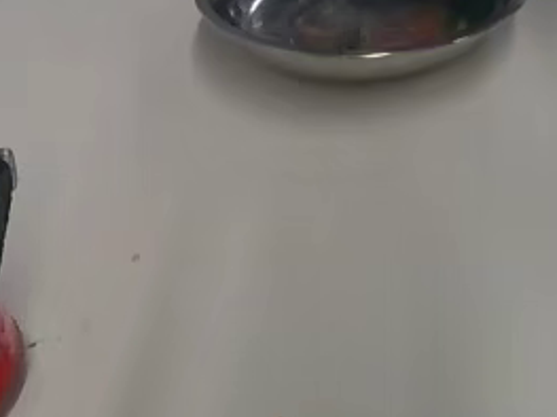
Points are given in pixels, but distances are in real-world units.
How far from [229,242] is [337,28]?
117 millimetres

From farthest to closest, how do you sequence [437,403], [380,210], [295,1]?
[295,1]
[380,210]
[437,403]

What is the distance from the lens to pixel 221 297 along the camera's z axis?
10.89 inches

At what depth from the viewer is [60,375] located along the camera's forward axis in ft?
0.856

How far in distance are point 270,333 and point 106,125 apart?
127 millimetres

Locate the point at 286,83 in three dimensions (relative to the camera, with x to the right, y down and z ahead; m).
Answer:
(0.004, -0.052, 0.348)

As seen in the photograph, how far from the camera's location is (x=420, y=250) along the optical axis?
11.08 inches

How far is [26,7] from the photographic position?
1.392 feet

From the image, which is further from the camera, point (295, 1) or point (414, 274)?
point (295, 1)

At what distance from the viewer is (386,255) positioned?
28.2 centimetres

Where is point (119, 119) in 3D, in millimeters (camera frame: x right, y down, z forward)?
(-66, -37, 347)

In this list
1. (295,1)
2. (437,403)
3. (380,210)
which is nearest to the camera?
(437,403)

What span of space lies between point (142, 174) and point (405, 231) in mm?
103

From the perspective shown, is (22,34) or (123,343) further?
(22,34)

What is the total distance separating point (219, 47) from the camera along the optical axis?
0.372 m

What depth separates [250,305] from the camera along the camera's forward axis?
273mm

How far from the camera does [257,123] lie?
333mm

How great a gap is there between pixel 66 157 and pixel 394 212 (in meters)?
0.133

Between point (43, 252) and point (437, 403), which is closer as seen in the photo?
point (437, 403)

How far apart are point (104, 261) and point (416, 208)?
0.109 meters

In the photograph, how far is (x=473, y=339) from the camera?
25.5 centimetres

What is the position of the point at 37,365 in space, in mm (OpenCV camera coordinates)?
(-75, 49, 265)

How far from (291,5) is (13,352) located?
19.9 cm
